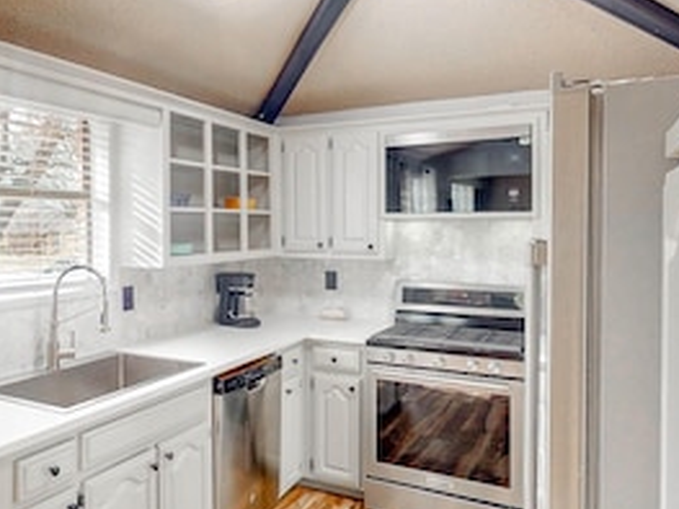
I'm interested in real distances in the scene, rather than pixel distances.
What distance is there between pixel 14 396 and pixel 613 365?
194 cm

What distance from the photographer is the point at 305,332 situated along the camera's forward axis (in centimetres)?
355

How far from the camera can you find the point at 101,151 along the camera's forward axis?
2.75 meters

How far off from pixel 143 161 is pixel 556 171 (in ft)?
6.31

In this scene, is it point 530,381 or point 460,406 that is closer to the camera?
point 530,381

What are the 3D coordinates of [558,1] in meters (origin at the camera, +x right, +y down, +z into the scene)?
(0.89, -1.08, 2.84)

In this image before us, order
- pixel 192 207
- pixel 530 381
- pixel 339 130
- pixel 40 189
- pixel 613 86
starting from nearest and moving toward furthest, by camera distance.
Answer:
pixel 613 86, pixel 530 381, pixel 40 189, pixel 192 207, pixel 339 130

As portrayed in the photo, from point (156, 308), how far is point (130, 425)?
1101 millimetres

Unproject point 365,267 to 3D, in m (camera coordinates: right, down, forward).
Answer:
(0.11, 0.07, 3.96)

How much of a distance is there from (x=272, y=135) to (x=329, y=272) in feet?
3.05

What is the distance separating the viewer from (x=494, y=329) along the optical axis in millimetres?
3652

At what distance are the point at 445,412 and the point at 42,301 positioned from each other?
76.7 inches

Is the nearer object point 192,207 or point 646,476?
point 646,476

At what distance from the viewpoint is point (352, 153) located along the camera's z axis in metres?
3.71

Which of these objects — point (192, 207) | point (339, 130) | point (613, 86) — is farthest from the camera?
point (339, 130)

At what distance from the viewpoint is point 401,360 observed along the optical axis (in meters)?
3.24

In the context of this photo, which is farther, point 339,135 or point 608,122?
point 339,135

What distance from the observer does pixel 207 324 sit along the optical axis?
3.57m

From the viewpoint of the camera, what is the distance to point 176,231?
3.00m

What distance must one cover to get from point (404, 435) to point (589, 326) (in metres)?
1.96

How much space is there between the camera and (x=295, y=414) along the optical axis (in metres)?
3.40

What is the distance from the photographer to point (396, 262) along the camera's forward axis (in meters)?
3.90

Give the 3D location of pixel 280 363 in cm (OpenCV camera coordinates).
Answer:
(-32, 53, 315)
